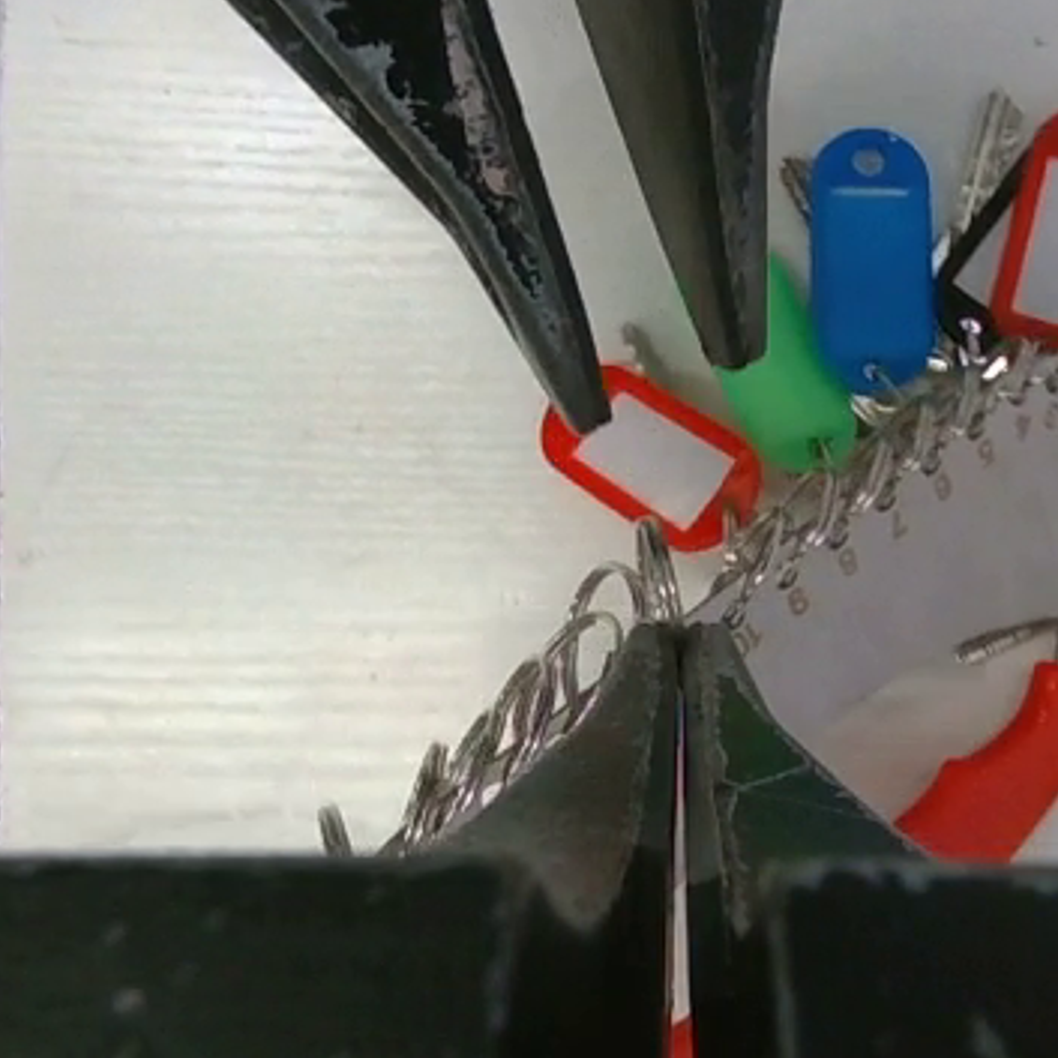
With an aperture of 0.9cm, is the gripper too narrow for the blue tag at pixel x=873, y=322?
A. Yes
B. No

A.

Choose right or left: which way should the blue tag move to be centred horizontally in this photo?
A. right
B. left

B.

